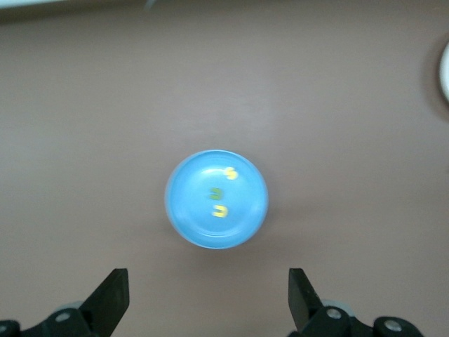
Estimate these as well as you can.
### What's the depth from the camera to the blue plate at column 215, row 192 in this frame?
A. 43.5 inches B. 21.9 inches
B

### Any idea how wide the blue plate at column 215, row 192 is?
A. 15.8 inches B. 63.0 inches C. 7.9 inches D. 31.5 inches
C

